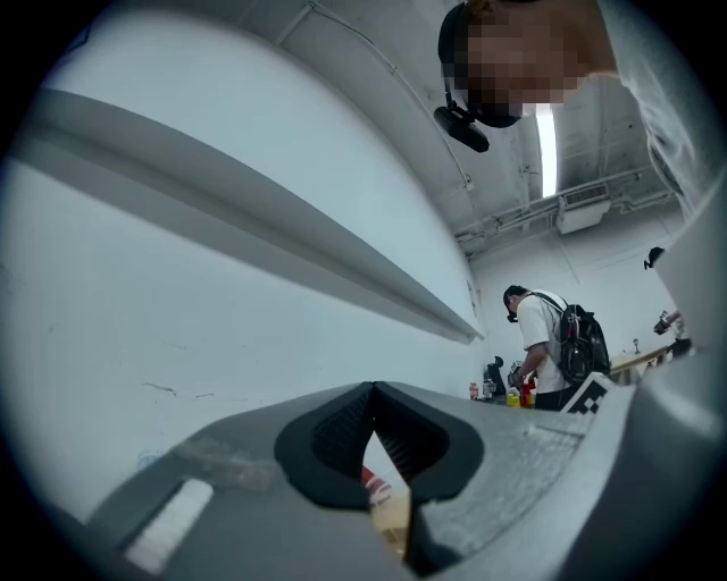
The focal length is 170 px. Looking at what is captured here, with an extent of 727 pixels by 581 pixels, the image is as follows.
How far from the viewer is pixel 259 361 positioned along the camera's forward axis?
0.37 m

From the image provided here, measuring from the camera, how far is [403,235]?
0.84 metres

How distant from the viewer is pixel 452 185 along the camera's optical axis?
1.76 metres

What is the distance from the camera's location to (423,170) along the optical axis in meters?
1.66

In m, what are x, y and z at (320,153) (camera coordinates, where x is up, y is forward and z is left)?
(0.513, 0.510, 0.169)

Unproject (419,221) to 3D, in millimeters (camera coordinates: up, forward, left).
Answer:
(530, 1164, -380)

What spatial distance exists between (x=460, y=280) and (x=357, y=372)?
66.19 inches

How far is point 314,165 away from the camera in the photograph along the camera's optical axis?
0.47 meters

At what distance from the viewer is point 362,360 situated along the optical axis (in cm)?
62.6

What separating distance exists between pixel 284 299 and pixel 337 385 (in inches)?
12.59

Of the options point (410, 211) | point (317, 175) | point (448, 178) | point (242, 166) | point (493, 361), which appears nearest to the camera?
point (242, 166)

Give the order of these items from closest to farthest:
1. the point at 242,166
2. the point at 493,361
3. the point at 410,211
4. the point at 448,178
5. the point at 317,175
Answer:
the point at 242,166 < the point at 317,175 < the point at 410,211 < the point at 448,178 < the point at 493,361

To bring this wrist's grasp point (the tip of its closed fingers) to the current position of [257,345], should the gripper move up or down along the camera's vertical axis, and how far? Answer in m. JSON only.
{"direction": "down", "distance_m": 0.074}

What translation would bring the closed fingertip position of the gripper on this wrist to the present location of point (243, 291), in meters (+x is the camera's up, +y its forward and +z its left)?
(0.062, 0.273, 0.324)

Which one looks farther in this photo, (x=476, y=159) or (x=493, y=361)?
(x=493, y=361)

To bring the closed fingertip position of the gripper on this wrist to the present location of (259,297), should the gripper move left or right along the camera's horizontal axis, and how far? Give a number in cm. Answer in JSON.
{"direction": "left", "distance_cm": 29.5}

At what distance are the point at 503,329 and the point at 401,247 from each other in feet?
8.88

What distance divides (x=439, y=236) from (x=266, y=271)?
1.56m

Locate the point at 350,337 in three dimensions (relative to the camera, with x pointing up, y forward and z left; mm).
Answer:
(-159, 616, 63)

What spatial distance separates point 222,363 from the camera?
0.987 ft

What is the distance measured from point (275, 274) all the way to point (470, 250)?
3.31m

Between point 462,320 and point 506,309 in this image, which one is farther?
point 506,309

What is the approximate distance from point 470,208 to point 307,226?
2.47 metres

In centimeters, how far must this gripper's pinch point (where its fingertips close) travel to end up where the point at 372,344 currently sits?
60.1

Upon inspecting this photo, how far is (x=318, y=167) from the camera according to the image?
48.0 cm

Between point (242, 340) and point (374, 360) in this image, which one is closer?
point (242, 340)

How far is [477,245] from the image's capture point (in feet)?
8.89
